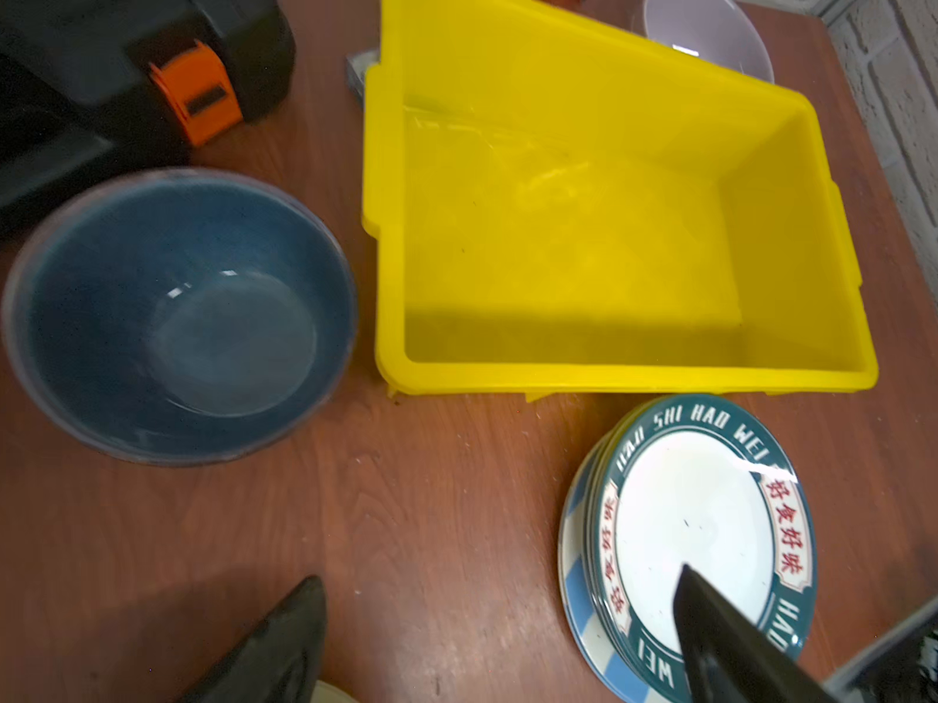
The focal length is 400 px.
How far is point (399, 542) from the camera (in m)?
0.258
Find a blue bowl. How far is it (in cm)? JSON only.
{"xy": [178, 309], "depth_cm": 23.5}
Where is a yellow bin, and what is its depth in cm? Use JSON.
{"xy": [604, 213], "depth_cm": 36.8}
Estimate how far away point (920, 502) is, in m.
0.443
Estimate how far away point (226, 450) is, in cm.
18.3
